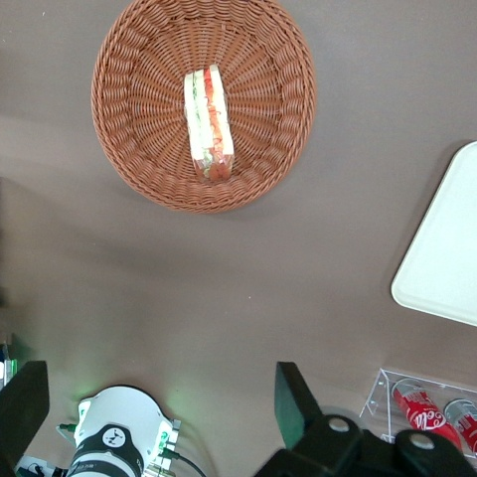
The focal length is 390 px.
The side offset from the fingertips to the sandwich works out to 32 mm to the right.
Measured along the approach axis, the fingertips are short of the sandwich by 332 mm.
